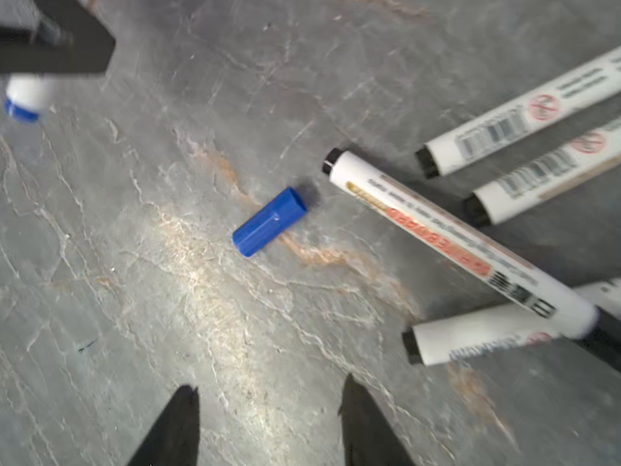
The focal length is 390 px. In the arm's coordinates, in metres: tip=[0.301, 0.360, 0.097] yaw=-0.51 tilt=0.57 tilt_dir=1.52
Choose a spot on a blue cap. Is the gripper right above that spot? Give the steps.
Blue cap: pixel (270, 222)
Going straight down, the gripper lands at: (317, 311)
Offset right in the image ≈ -0.019 m
Offset up in the image ≈ 0.038 m
Image right, in the arm's axes = (cos(yaw), sin(yaw)) = (cos(-0.51), sin(-0.51)) = (0.873, -0.488)
Image up, in the arm's axes = (-sin(yaw), cos(yaw)) = (0.488, 0.873)
Move = offset right × image right + offset up × image up = -0.019 × (0.873, -0.488) + 0.038 × (0.488, 0.873) = (0.002, 0.042) m
Goal = tip + move = (0.301, 0.360) + (0.002, 0.042) = (0.303, 0.402) m
Length of the move = √(0.002² + 0.042²) = 0.042 m
Lined up (within 0.02 m)? 0.042 ≥ 0.02, so no
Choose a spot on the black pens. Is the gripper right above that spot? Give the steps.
Black pens: pixel (459, 241)
Going straight down, the gripper lands at: (317, 311)
Offset right in the image ≈ 0.055 m
Offset up in the image ≈ 0.032 m
Image right, in the arm's axes = (cos(yaw), sin(yaw)) = (cos(-0.51), sin(-0.51)) = (0.873, -0.488)
Image up, in the arm's axes = (-sin(yaw), cos(yaw)) = (0.488, 0.873)
Move = offset right × image right + offset up × image up = 0.055 × (0.873, -0.488) + 0.032 × (0.488, 0.873) = (0.064, 0.001) m
Goal = tip + move = (0.301, 0.360) + (0.064, 0.001) = (0.365, 0.361) m
Length of the move = √(0.064² + 0.001²) = 0.064 m
Lined up (within 0.02 m)? 0.064 ≥ 0.02, so no
